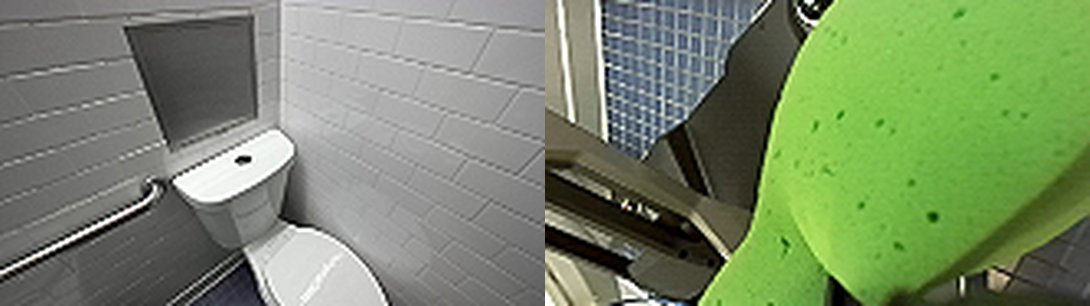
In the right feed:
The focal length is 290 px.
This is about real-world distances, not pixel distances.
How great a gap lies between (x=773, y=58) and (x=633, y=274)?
0.320 metres

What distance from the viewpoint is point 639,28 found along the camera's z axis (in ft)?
2.819

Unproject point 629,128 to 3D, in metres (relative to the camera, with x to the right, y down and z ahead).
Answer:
(-0.659, -0.088, 0.998)

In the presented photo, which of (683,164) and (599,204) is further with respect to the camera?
(683,164)

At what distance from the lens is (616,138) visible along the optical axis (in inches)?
41.25

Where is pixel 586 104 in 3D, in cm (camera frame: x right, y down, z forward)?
(-80.9, -16.9, 98.9)

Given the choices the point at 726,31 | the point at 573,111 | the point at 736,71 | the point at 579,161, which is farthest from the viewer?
the point at 573,111

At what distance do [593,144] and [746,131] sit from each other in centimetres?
20.1

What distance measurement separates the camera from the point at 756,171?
0.438m

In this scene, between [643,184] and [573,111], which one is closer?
[643,184]

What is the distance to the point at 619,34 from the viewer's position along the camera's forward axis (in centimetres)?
90.5

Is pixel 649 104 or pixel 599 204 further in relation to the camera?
pixel 649 104

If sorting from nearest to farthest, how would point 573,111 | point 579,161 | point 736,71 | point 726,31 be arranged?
point 579,161, point 736,71, point 726,31, point 573,111

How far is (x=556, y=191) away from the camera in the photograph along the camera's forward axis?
0.246m

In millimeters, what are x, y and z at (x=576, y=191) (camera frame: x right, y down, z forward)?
(-221, 35, 258)

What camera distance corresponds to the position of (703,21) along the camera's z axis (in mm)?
752

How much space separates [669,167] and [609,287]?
1.120 feet

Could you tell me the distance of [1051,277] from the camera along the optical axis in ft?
1.793

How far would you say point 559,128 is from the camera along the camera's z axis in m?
0.262

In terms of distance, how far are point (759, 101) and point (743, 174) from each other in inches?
4.85

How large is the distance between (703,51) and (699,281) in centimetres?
63.4

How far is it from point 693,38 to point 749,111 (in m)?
0.489

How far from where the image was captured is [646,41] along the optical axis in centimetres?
85.9
